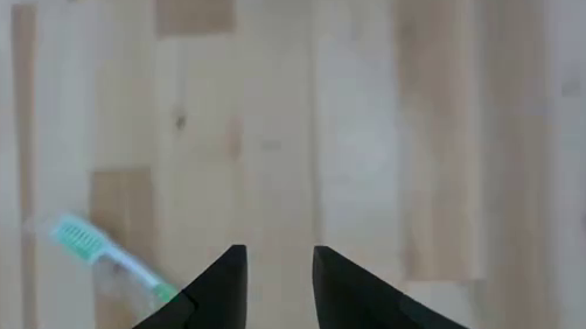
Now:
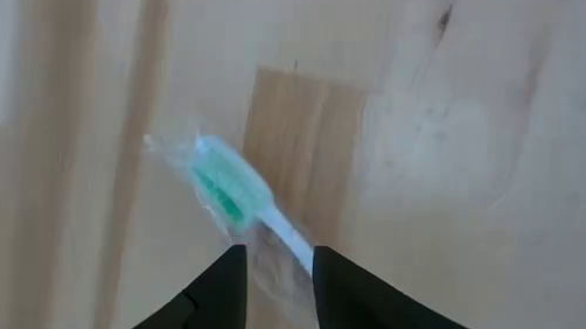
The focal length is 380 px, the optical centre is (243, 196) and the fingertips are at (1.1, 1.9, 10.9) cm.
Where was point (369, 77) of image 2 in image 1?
[148, 159]
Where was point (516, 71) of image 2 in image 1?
[225, 139]
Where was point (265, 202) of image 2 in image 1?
[105, 244]
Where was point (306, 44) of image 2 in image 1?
[111, 148]
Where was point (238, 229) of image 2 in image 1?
[88, 264]
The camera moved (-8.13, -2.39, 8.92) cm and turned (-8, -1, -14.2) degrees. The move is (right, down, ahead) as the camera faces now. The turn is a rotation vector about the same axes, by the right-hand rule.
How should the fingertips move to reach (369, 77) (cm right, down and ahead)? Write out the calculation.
In image 1: (148, 159)
Lens distortion: small
Without the rotation = (148, 159) rotated by (8, 1, 14.2) degrees = (171, 83)
Disparity in x = 171 - 369 = -198 px
Pixels from centre = 171 - 243 = -72 px
Depth = (focal length × move right - pixels from centre × move ahead) / disparity = (380 × (-8.13) - (-72) × 8.92) / (-198) = (-3089.4 - (-642.24)) / (-198) = -2447.16 / (-198) = 12.4 cm
Right of the camera = (x - centre x) × depth / focal length = (369 - 243) × 12.4 / 380 = 4.1 cm
Down from the camera = (y - centre y) × depth / focal length = (77 - 196) × 12.4 / 380 = -3.9 cm
Offset = (right, down, depth) - fingertips = (4.1, -3.9, 12.4) - (1.1, 1.9, 10.9) = (3.0, -5.8, 1.5) cm
Between the fingers? no
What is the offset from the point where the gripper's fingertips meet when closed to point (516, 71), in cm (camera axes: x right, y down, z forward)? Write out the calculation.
In image 1: (225, 139)
Lens distortion: small
Without the rotation = (225, 139) rotated by (8, 1, 14.2) degrees = (253, 82)
Disparity in x = 253 - 516 = -263 px
Pixels from centre = 253 - 243 = 10 px
Depth = (focal length × move right - pixels from centre × move ahead) / disparity = (380 × (-8.13) - 10 × 8.92) / (-263) = (-3089.4 - 89.2) / (-263) = -3178.6 / (-263) = 12.1 cm
Right of the camera = (x - centre x) × depth / focal length = (516 - 243) × 12.1 / 380 = 8.7 cm
Down from the camera = (y - centre y) × depth / focal length = (71 - 196) × 12.1 / 380 = -4.0 cm
Offset = (right, down, depth) - fingertips = (8.7, -4.0, 12.1) - (1.1, 1.9, 10.9) = (7.6, -5.9, 1.2) cm
Between the fingers? no
